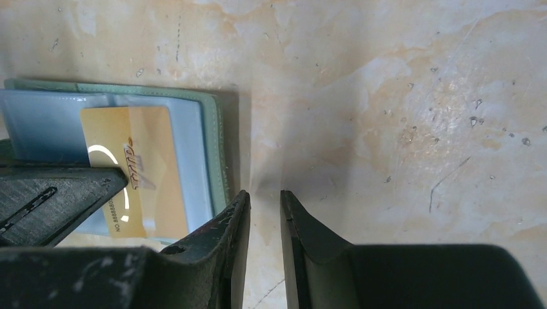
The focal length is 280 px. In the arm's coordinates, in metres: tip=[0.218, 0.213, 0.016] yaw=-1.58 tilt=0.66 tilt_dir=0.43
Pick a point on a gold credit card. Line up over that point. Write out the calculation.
Gold credit card: pixel (128, 134)
Spot straight below the gripper: (269, 191)
Gap right in the image ≈ -0.080 m
Gap up in the image ≈ 0.028 m
Image right, in the arm's axes = (cos(yaw), sin(yaw)) = (cos(-1.58), sin(-1.58)) = (-0.009, -1.000)
Image up, in the arm's axes = (-sin(yaw), cos(yaw)) = (1.000, -0.009)
Move = gap right × image right + gap up × image up = -0.080 × (-0.009, -1.000) + 0.028 × (1.000, -0.009) = (0.029, 0.080) m
New position = tip + move = (0.218, 0.213) + (0.029, 0.080) = (0.247, 0.293) m
Length of the move = √(0.029² + 0.080²) = 0.085 m
Lined up before the move (within 0.02 m)? 0.085 ≥ 0.02, so no
